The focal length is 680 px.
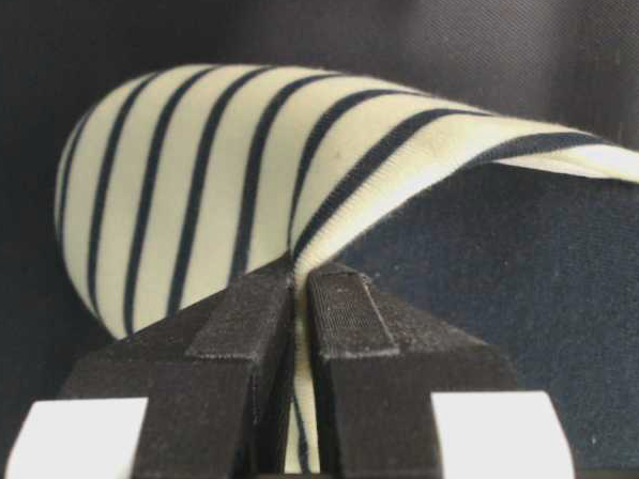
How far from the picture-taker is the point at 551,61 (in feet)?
0.772

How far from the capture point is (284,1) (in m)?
0.236

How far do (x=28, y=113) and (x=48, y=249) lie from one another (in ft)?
0.162

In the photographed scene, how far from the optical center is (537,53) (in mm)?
235

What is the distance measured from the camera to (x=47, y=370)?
25.1 centimetres

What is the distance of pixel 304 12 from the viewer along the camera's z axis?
0.236 meters

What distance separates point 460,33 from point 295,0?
5.8cm

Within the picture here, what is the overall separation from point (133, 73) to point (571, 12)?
0.154 m

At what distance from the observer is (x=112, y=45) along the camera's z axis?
240 mm

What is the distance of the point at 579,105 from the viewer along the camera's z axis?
23.6 centimetres

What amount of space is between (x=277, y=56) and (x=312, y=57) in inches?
0.47

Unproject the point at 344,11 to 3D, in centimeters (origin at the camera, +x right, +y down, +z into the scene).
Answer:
(0.9, -7.9, 23.6)

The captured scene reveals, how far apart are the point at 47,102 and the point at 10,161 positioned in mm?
26

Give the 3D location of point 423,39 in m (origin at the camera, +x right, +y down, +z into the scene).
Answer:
(0.036, -0.070, 0.236)

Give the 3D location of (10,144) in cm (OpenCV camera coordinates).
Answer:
(-11.1, -3.4, 24.4)

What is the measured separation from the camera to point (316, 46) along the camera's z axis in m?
0.237

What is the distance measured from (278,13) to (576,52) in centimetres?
10.4

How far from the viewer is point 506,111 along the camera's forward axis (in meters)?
0.237
